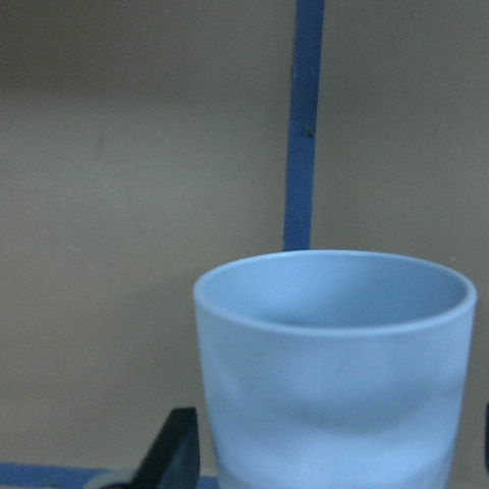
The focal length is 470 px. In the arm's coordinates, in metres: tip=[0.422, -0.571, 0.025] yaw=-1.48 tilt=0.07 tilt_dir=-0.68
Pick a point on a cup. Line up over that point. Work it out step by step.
Cup: at (334, 350)
Going straight down, the gripper lands at: (338, 416)
Offset right in the picture: about -0.003 m
Offset up in the picture: about 0.028 m
Picture right, in the arm's axes = (cos(yaw), sin(yaw)) = (cos(-1.48), sin(-1.48)) = (0.091, -0.996)
Picture up, in the arm's axes = (-sin(yaw), cos(yaw)) = (0.996, 0.091)
Move = offset right * picture right + offset up * picture up = -0.003 * (0.091, -0.996) + 0.028 * (0.996, 0.091) = (0.028, 0.006) m
Goal = tip + move = (0.422, -0.571) + (0.028, 0.006) = (0.450, -0.565) m
Length of the move = sqrt(0.028^2 + 0.006^2) = 0.029 m
Lined up before moving (within 0.02 m)? 0.029 >= 0.02, so no
